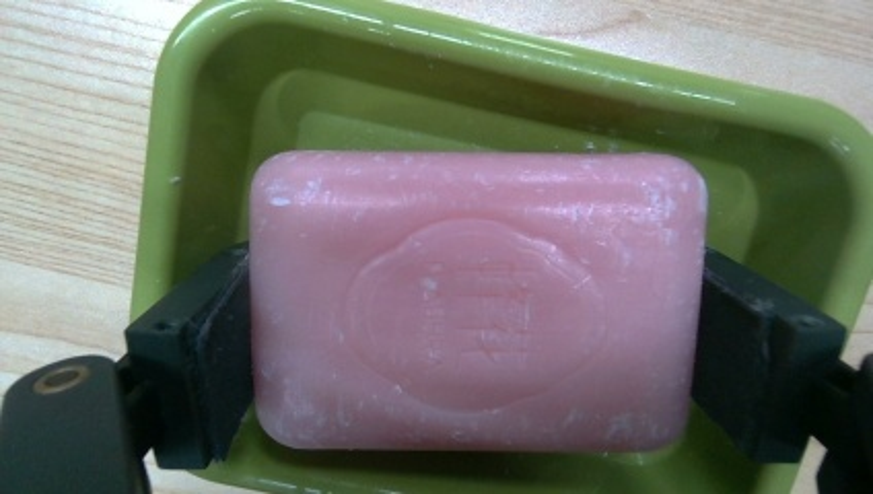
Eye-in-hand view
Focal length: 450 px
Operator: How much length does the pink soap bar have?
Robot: 7.1 centimeters
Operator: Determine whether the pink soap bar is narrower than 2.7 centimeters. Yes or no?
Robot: no
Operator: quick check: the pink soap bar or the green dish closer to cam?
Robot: the pink soap bar
